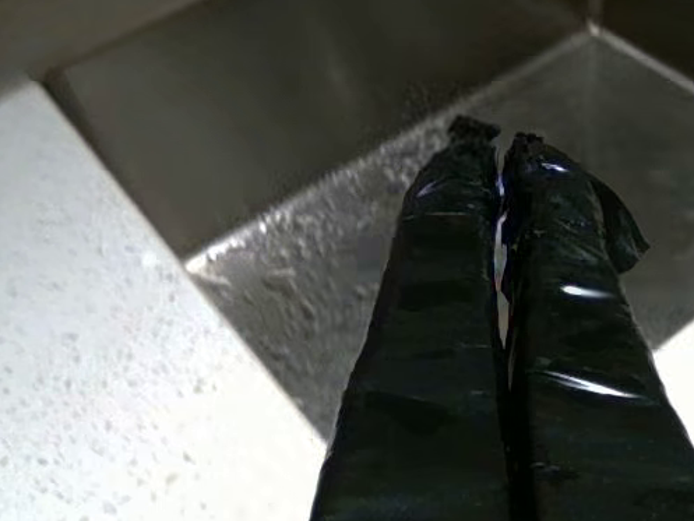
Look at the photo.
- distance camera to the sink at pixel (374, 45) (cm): 71
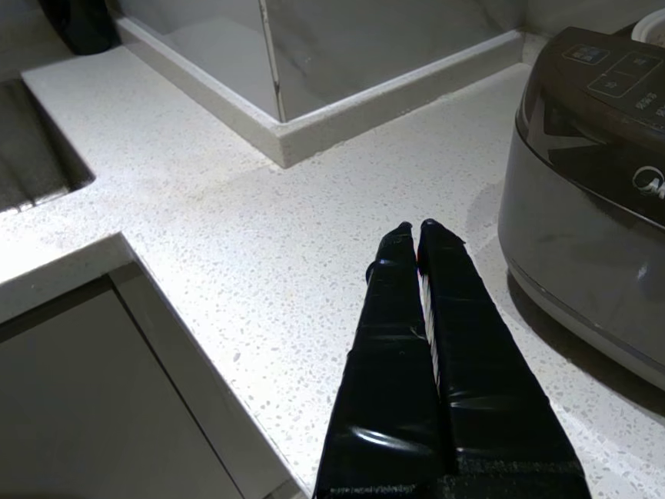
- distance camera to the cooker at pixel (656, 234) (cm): 22
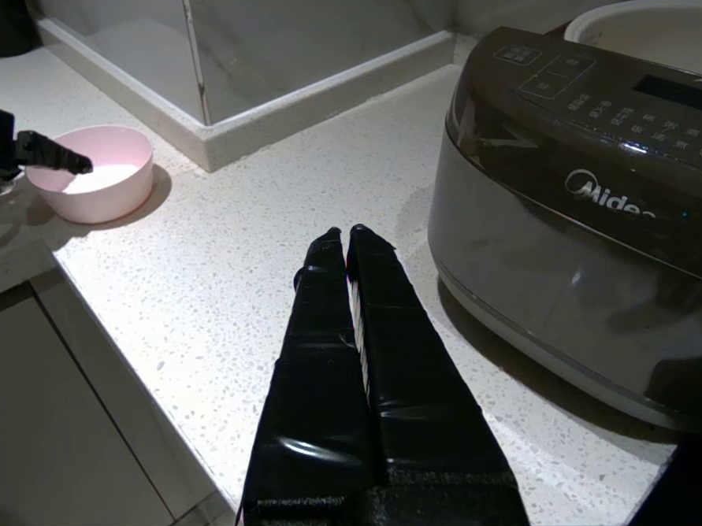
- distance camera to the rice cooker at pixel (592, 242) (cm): 24
